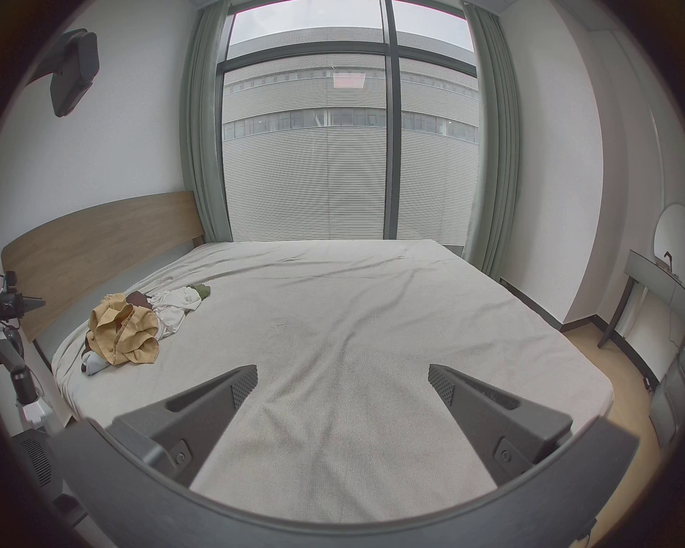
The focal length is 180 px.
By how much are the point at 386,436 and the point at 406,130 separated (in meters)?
1.653

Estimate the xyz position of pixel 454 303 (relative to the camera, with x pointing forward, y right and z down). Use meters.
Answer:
(0.588, 0.398, 0.102)

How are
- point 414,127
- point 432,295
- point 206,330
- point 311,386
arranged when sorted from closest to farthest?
point 311,386 < point 206,330 < point 432,295 < point 414,127

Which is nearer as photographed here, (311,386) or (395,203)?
(311,386)

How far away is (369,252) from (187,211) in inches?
56.88

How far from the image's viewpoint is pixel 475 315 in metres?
0.516

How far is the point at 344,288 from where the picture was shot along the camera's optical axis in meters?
0.698

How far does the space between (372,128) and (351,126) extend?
0.546ft

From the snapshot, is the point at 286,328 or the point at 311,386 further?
the point at 286,328

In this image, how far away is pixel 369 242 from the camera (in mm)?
1311

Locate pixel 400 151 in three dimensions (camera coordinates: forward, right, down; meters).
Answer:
(1.160, 0.431, -0.900)

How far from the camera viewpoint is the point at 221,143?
117.9 cm

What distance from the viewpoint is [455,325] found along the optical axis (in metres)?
0.484

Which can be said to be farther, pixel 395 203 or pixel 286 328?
pixel 395 203

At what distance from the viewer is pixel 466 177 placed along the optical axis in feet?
3.997

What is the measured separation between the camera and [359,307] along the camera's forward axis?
1.911ft

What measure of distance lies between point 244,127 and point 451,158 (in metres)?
1.684

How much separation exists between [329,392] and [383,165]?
1.534 m

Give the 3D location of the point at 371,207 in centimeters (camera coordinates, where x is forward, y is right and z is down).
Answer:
(145.8, 24.7, -55.6)

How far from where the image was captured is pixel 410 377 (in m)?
0.342

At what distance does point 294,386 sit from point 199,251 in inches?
52.79

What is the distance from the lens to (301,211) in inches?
56.72

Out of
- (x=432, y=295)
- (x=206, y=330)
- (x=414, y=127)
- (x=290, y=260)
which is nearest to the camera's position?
(x=206, y=330)
